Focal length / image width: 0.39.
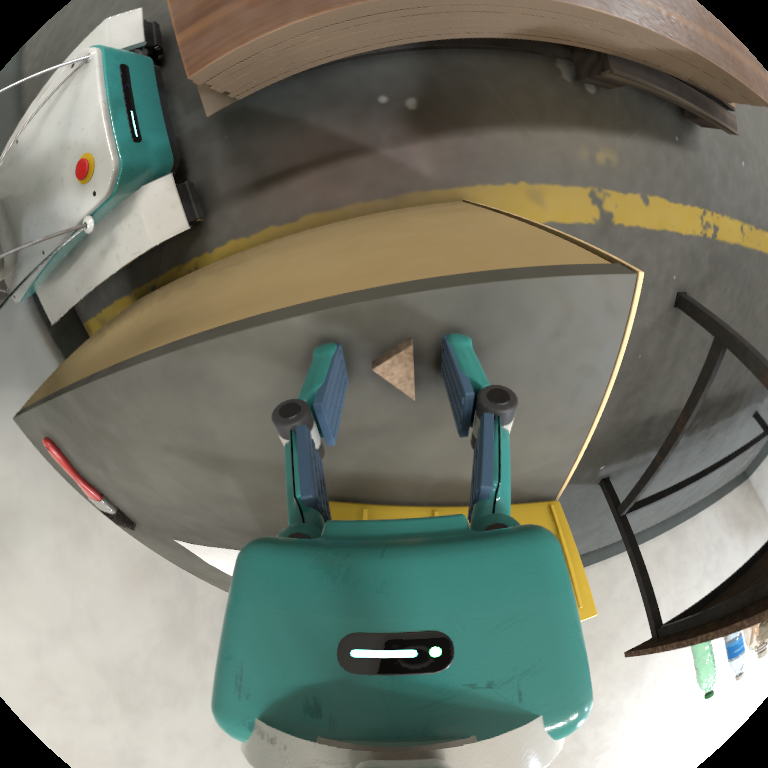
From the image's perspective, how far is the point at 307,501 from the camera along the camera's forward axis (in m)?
0.08

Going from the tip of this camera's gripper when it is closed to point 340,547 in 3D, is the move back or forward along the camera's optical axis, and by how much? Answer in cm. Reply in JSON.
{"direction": "back", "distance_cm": 8.4}

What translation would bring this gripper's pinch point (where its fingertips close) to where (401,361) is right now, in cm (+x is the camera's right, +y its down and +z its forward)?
(0.4, -0.6, 0.2)

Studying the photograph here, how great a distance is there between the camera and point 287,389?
0.523 ft

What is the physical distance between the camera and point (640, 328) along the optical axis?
57.3 cm

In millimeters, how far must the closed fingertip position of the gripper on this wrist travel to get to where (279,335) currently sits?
59

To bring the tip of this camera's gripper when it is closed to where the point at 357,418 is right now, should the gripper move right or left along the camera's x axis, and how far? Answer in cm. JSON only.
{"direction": "left", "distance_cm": 2.0}

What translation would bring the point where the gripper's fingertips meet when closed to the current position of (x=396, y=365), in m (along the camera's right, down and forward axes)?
(0.002, -0.005, 0.003)

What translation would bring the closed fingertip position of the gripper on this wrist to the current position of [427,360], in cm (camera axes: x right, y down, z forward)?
(1.7, -0.8, 1.1)

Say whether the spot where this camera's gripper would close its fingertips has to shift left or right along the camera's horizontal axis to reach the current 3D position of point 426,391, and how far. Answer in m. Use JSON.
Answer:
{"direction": "right", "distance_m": 0.019}

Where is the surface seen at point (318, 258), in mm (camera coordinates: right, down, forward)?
(-55, -106, 232)

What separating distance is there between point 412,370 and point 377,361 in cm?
1.7

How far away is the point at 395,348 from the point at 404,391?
0.02m

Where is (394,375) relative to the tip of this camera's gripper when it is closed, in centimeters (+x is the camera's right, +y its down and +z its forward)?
(0.1, 0.0, 0.7)

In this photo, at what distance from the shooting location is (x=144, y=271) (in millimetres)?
491

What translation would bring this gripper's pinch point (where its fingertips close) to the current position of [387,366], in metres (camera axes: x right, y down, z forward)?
(-0.003, -0.004, 0.004)

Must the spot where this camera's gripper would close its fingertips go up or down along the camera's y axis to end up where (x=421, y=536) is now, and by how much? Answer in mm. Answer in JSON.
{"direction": "down", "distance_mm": 36}

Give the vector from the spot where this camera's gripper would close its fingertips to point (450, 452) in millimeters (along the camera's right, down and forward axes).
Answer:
(40, 50, 57)

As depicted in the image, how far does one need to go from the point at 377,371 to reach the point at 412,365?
0.055ft

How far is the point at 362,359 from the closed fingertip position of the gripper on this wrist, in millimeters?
20
